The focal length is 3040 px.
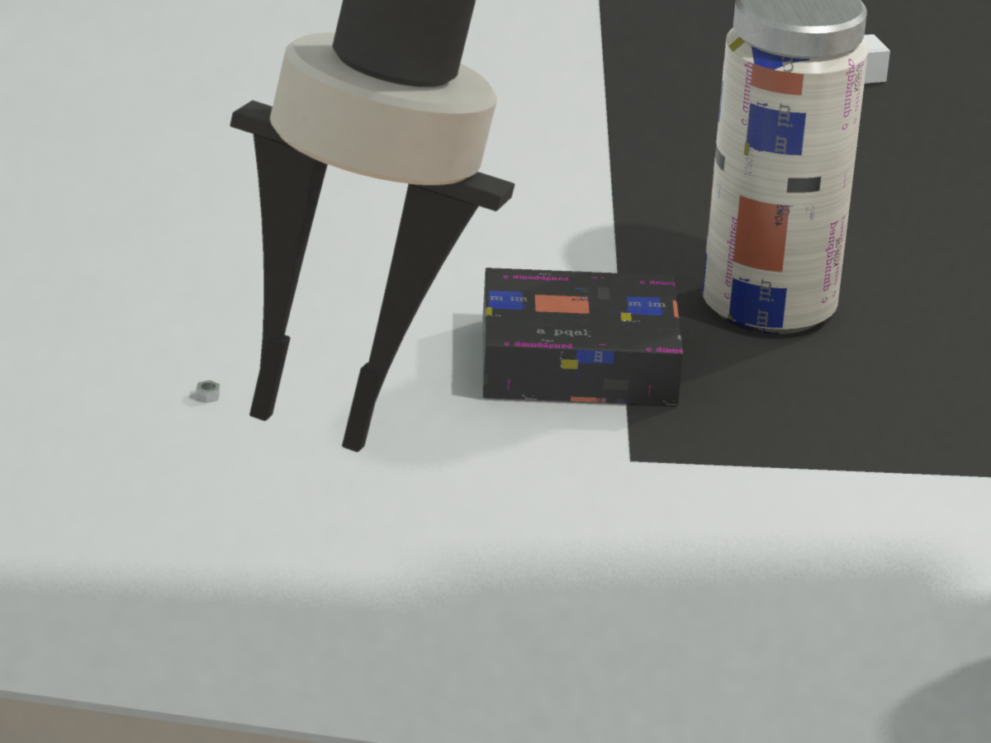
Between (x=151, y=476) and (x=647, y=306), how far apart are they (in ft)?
0.783

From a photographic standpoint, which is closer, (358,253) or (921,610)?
(921,610)

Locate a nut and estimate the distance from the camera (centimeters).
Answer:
(207, 390), 130.8 centimeters

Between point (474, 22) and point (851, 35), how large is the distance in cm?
40.1

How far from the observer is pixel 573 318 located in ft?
4.374

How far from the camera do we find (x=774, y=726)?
1.126 meters

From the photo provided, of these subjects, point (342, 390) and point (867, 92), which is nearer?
point (342, 390)

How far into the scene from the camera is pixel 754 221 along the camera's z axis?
4.447 ft

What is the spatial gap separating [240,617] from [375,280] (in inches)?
11.14

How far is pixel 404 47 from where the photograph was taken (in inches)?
40.16

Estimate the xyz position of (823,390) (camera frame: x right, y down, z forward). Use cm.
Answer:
(14.5, 0.8, 134.5)

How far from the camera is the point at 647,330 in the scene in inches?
52.24

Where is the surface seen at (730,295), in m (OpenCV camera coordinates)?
(0.106, -0.034, 1.379)

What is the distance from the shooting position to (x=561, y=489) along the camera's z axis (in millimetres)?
1263

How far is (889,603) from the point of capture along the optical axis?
120.1 centimetres

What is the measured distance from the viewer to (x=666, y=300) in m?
1.351

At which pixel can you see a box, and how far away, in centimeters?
(580, 337), 131.9 centimeters

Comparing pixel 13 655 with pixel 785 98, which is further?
pixel 785 98

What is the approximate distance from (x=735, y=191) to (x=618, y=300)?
0.072 m
